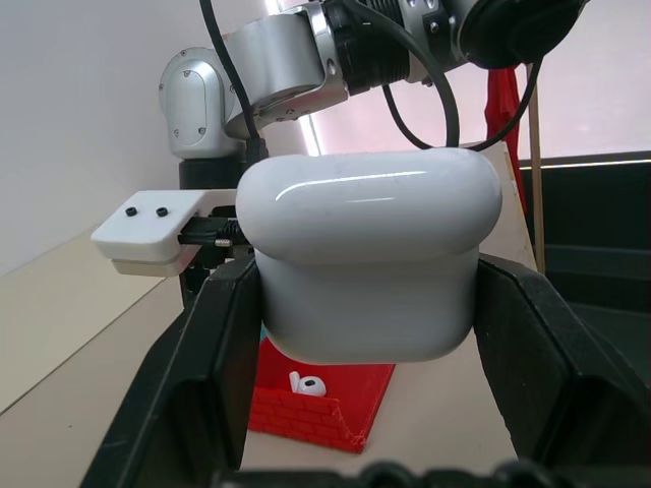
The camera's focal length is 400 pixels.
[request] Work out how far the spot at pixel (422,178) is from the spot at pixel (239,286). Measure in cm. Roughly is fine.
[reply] Straight line: 4 cm.
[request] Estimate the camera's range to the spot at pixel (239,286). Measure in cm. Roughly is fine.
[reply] I'd say 8 cm.
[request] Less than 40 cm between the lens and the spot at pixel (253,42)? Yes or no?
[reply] Yes.
